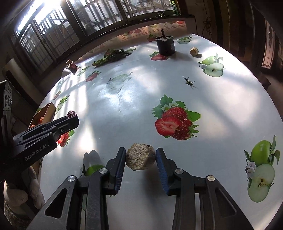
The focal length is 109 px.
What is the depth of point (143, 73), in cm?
26.7
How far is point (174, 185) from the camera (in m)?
0.066
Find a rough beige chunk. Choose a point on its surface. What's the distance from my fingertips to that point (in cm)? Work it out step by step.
Where the fingertips would meet: at (140, 152), depth ≈ 12.9 cm
Rough beige chunk: at (140, 156), depth ≈ 11.0 cm
Ahead = object depth − fingertip depth = 11.0 − 12.9 = -1.9 cm
Right of the fingertips ≈ 0.0 cm
Down from the fingertips ≈ -0.1 cm
Straight-line distance = √(ahead² + right² + down²) = √((-1.9)² + 0.0² + (-0.1)²) = 1.9 cm
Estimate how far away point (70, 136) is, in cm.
22.1
